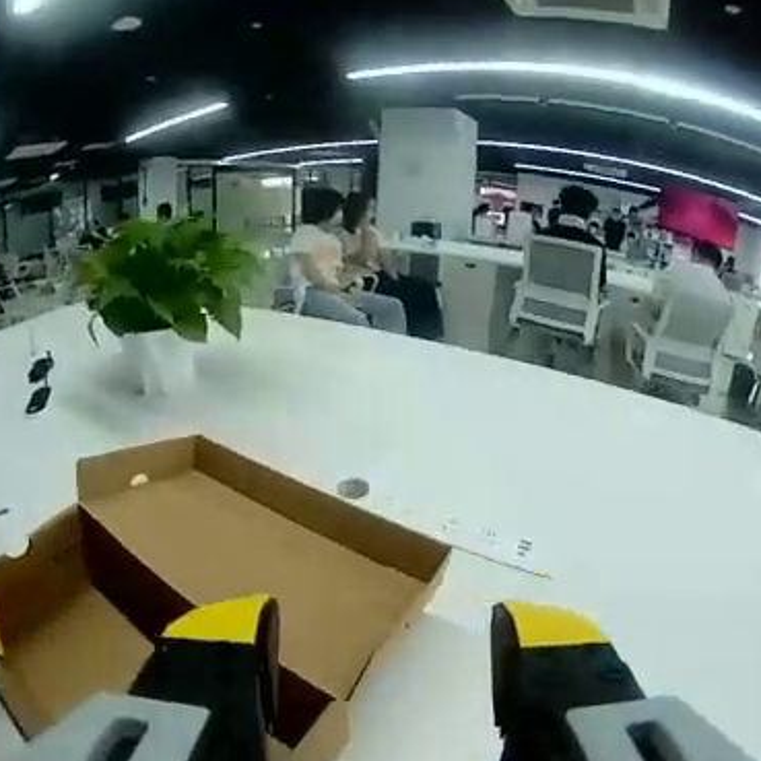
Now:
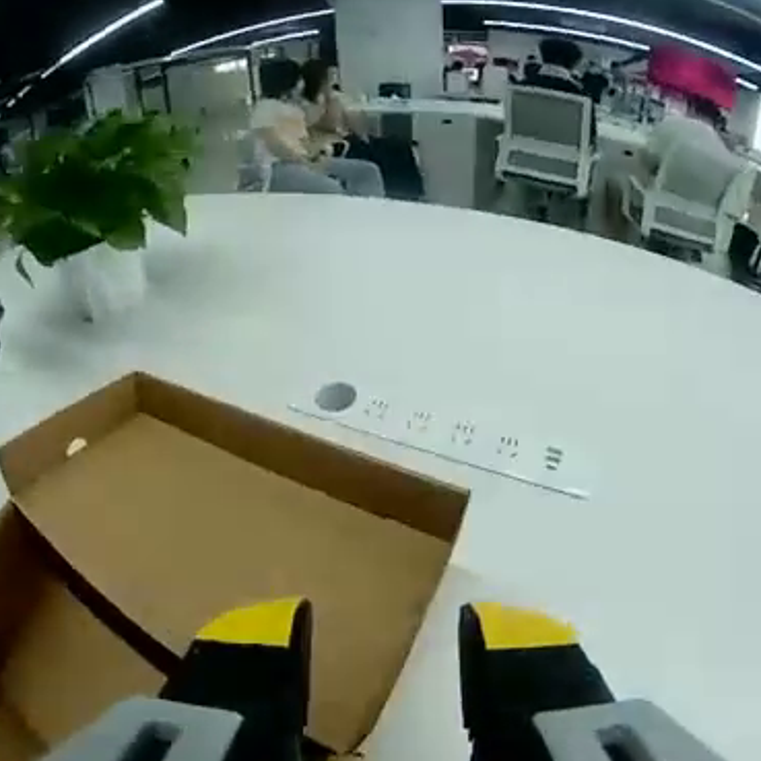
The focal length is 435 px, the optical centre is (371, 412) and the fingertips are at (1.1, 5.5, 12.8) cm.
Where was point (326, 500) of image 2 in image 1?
[336, 547]
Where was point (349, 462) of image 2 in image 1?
[357, 515]
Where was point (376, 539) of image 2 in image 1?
[375, 576]
